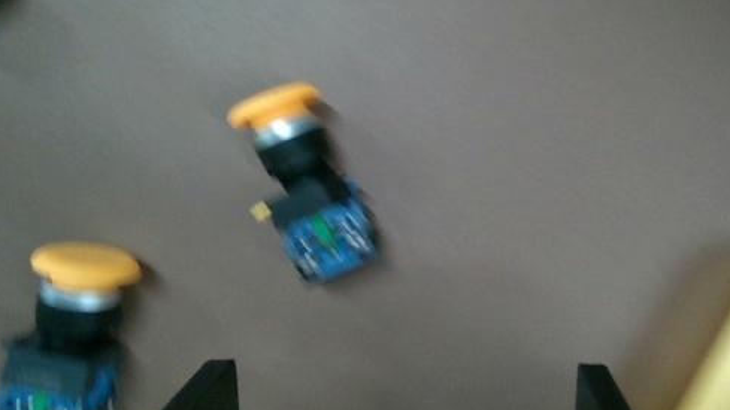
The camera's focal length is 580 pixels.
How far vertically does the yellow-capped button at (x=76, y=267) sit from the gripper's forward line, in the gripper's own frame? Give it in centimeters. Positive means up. 1.1
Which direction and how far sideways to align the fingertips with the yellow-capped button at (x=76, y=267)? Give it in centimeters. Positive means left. 14.0
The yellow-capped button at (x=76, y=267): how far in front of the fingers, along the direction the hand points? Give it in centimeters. 7.1
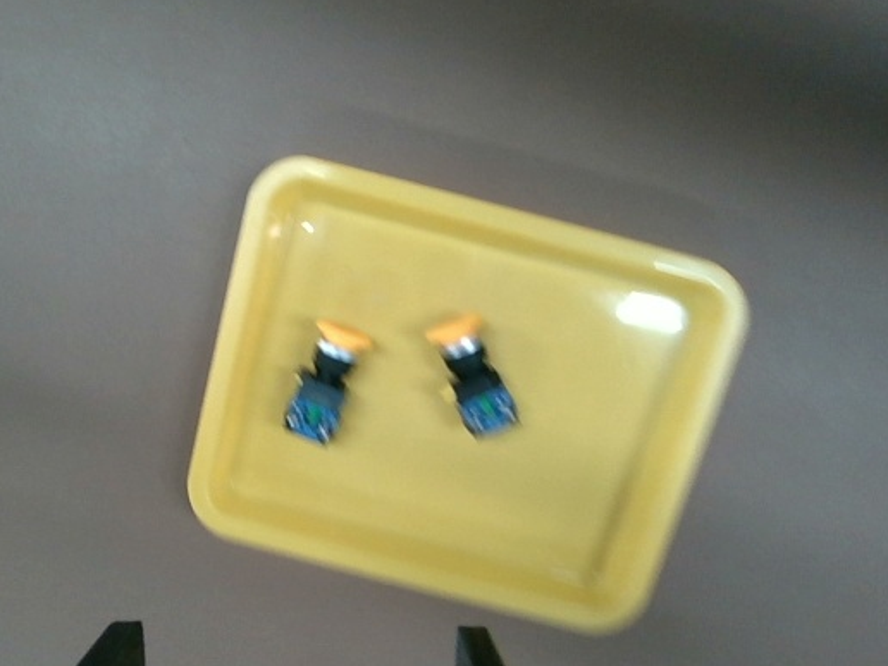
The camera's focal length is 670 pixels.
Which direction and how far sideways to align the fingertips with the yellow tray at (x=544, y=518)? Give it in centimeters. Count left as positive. -15.8
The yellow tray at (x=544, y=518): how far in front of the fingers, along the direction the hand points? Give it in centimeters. 31.9
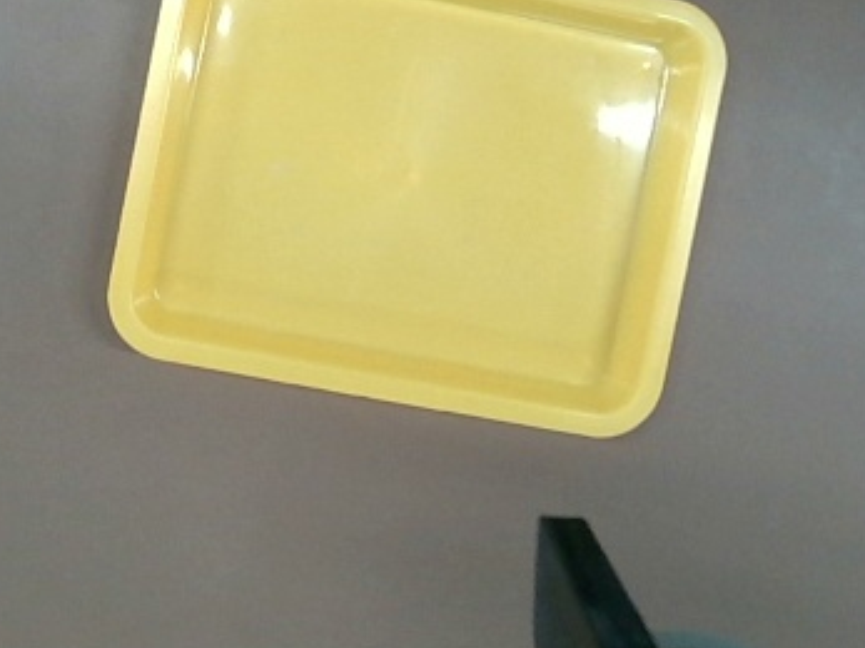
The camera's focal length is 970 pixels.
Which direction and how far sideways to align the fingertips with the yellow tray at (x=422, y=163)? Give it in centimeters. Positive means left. -7.4
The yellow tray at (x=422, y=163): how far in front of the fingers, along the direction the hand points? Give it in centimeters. 43.3
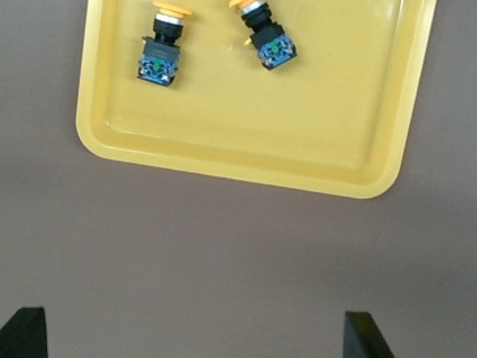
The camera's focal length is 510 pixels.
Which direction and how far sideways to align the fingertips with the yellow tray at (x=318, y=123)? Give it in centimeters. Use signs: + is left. -10.4
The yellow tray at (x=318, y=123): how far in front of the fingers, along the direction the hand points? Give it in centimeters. 37.8
